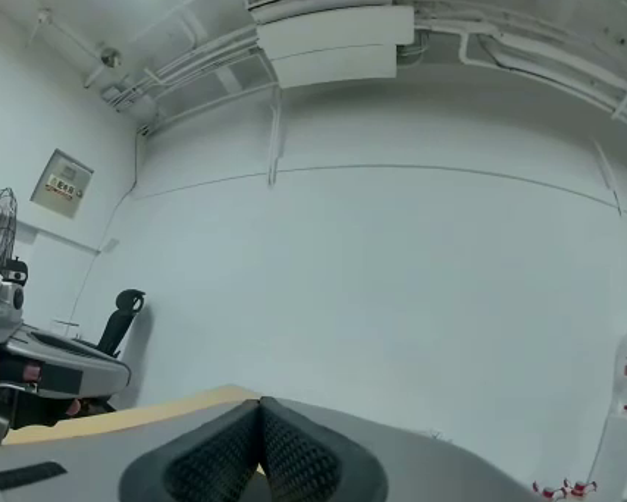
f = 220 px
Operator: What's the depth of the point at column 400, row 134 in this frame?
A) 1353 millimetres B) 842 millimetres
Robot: A
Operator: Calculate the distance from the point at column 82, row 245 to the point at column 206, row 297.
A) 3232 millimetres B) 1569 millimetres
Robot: B
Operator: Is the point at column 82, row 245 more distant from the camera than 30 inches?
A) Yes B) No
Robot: A
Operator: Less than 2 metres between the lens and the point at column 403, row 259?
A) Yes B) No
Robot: A
